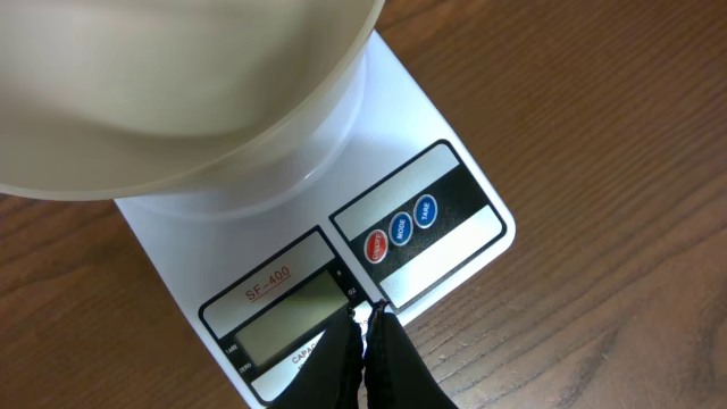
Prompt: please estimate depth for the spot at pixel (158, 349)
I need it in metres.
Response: 0.184 m or so.

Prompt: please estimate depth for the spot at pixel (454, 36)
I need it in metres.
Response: 0.207 m or so.

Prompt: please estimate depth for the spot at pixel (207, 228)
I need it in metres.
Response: 0.168 m or so.

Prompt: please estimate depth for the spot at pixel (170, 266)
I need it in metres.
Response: 0.167 m or so.

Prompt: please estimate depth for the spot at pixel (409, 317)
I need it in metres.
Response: 0.171 m or so.

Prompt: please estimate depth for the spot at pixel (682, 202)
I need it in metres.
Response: 0.192 m or so.

